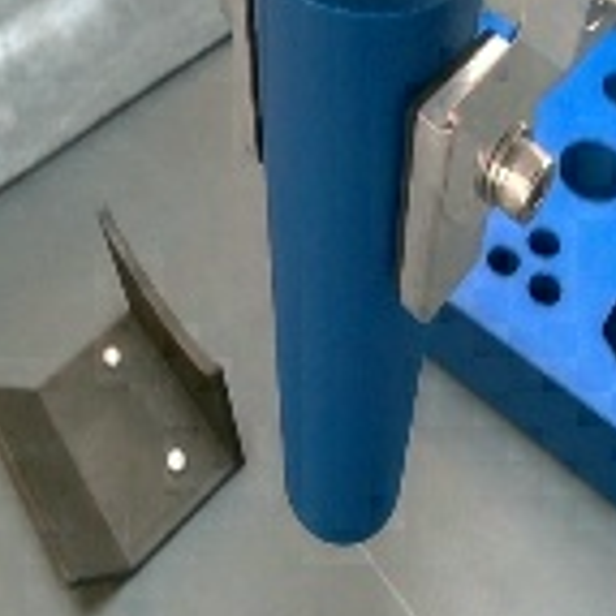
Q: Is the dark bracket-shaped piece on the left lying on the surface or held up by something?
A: Lying on the surface.
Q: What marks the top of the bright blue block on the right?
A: It has several round holes of different sizes.
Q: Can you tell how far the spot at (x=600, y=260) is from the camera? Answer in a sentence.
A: It's 0.376 metres away.
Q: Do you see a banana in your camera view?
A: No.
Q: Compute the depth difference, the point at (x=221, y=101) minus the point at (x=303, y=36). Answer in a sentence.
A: Depth difference is 0.443 metres.
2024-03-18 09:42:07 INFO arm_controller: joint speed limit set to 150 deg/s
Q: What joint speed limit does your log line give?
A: 150 deg/s.
